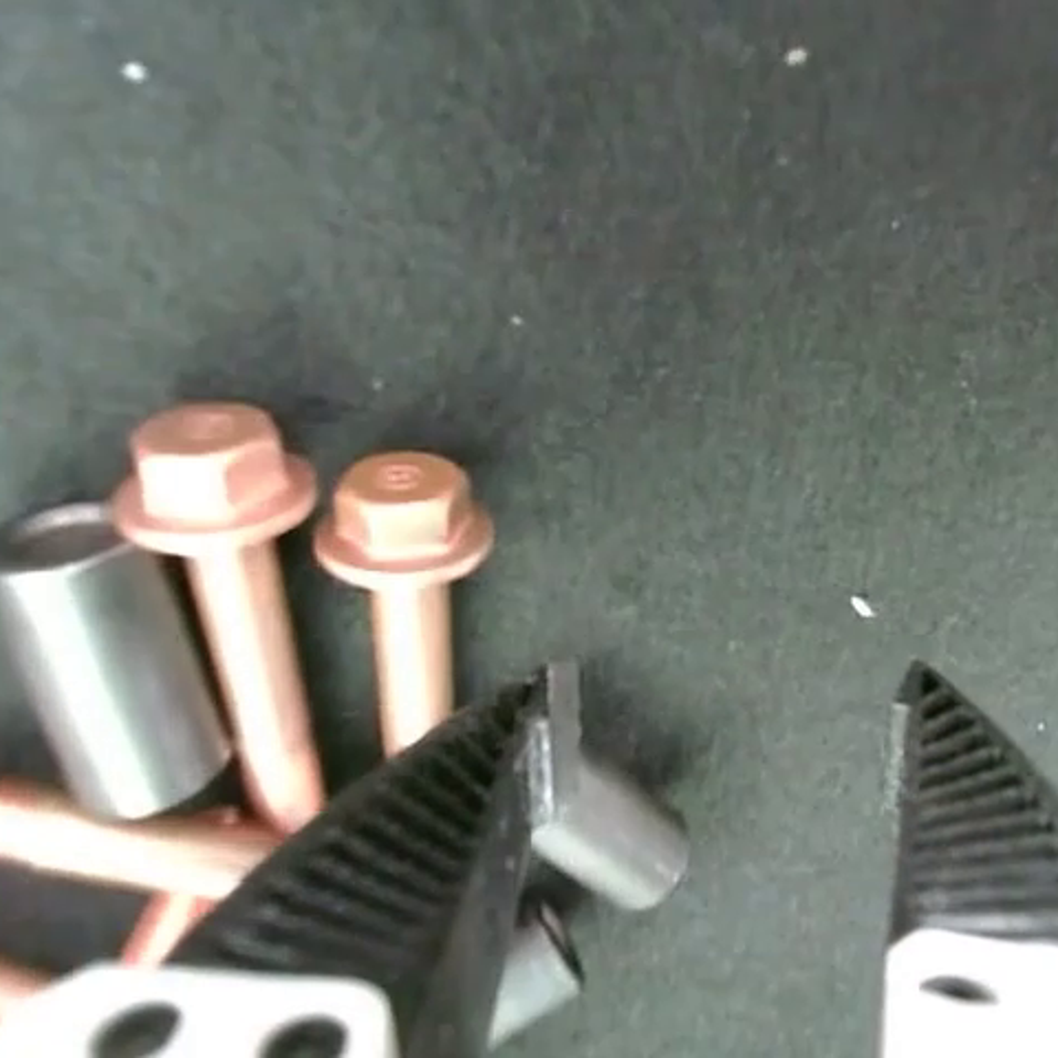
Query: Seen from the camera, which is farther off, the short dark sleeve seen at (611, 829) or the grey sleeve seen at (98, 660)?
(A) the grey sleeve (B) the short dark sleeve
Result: (B) the short dark sleeve
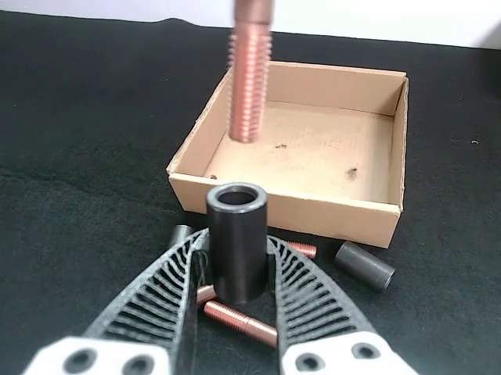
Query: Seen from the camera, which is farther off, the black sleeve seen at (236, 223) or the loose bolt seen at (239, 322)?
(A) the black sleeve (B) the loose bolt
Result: (B) the loose bolt
